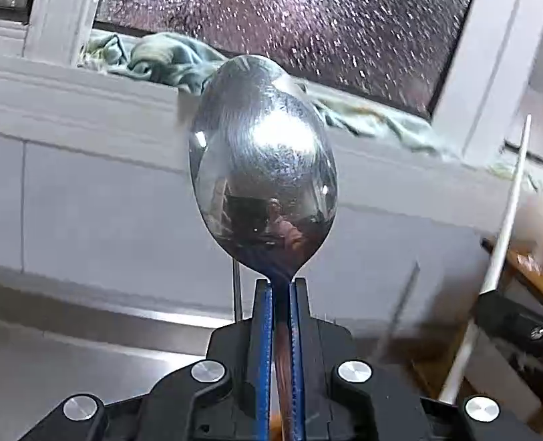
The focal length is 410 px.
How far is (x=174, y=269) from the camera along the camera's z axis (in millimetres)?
366

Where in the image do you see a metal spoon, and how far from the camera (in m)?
(263, 173), 0.112 m

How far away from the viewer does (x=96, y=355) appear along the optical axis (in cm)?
35.1

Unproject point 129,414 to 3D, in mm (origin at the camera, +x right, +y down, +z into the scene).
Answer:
(-29, 40, 74)

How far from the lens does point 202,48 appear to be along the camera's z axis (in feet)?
1.003

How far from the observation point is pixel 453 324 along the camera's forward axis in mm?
486

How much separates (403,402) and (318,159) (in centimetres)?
7.3

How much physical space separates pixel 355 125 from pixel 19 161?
11.14 inches

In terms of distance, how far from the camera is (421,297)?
44.8 cm

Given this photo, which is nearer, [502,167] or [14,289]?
[14,289]

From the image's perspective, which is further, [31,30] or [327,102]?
[327,102]

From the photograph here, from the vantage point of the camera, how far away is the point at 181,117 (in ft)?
0.983

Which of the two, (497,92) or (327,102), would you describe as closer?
(327,102)

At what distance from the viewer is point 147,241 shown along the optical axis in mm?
347

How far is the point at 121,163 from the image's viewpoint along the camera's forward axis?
30.8 centimetres

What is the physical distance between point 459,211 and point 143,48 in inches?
13.27

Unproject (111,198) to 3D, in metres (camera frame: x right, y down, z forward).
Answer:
(-0.131, -0.017, 0.321)

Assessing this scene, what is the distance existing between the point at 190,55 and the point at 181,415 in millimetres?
284
